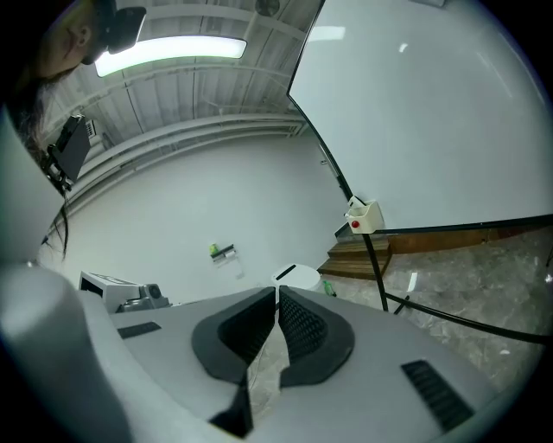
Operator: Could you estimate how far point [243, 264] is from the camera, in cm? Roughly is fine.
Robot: 153 centimeters.
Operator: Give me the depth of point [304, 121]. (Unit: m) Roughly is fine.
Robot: 2.18 meters.
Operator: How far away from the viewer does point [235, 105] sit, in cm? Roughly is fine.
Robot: 146 centimeters.
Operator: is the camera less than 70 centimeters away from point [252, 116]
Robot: No.
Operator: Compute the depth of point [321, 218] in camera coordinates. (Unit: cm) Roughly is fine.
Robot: 224 centimeters.
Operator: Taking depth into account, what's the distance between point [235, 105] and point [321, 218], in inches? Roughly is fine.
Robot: 90 inches.
